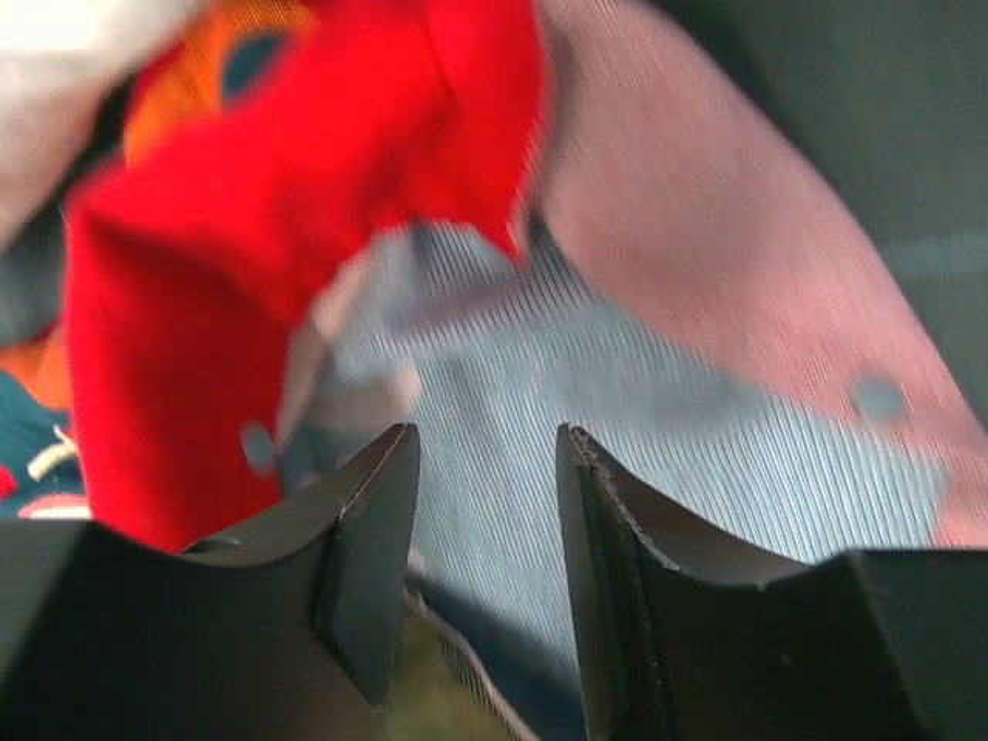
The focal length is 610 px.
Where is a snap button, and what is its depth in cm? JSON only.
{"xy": [876, 397], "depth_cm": 15.8}
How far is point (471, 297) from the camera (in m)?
0.21
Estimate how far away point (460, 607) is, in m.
0.27
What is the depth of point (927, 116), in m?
0.14
